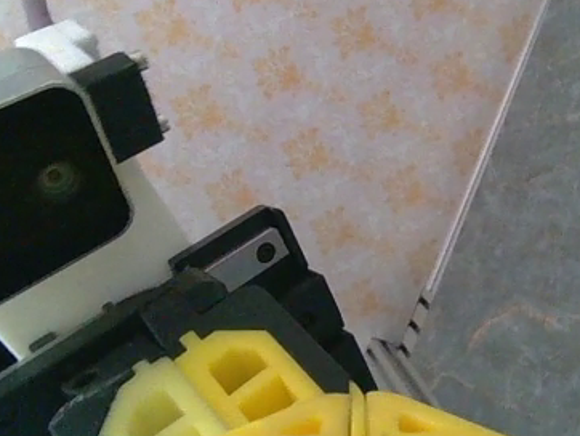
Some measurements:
- How far does the camera sit from the point at (x=132, y=80)? (Unit: cm) Roughly is fine. Leave out the unit.
= 15
- How far does the camera sit from the point at (x=76, y=156)? (Unit: cm) Roughly is fine. Leave out the unit.
= 14
- How far does the camera sit from the point at (x=302, y=23)? (Unit: cm) Roughly is fine. Leave out the unit.
= 66
- How far does the camera sit from the point at (x=34, y=431)? (Unit: cm) Roughly is fine. Leave out the unit.
= 15
- How far does the camera sit from the point at (x=441, y=236)? (Unit: cm) Roughly is fine. Leave out the unit.
= 74
